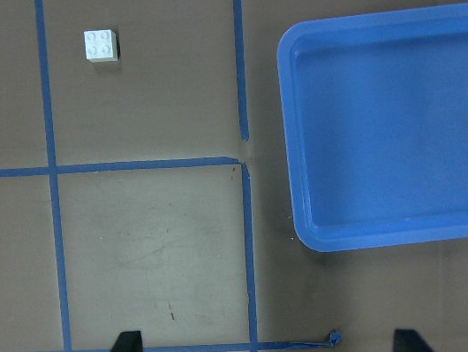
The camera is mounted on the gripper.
(1) Can you tell me whether moving the gripper 20 cm forward would bring its fingertips beyond the tray seen at (399, 101)? Write 1 for yes and 0 for no.
Solution: 0
(2) Pretend the robot grabs the white block seen at (101, 49) and brings it to the tray seen at (399, 101). Does the gripper carry it left or right in the frame?
Solution: Right
(3) Would the fingertips stop short of the white block seen at (101, 49) with the gripper advancing 20 cm? Write 1 for yes and 0 for no.
Solution: 1
